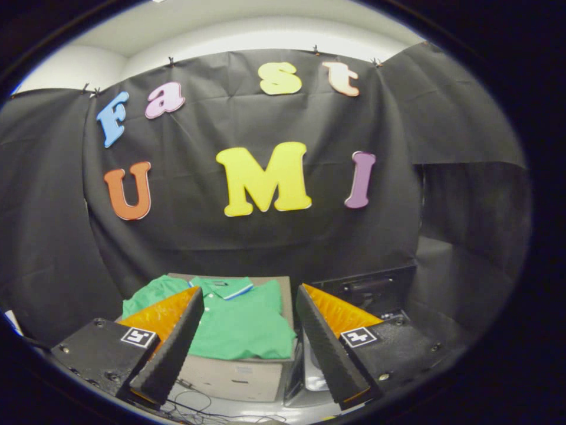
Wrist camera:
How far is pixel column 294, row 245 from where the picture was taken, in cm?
About 79.8cm from the camera.
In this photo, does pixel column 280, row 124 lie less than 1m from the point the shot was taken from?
yes
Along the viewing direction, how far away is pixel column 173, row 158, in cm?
Around 69.3cm.
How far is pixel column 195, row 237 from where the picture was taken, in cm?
It's 76.7cm away.
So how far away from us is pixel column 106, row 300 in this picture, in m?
The depth is 0.601m.
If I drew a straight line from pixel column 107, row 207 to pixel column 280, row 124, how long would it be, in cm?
About 99.8cm apart.
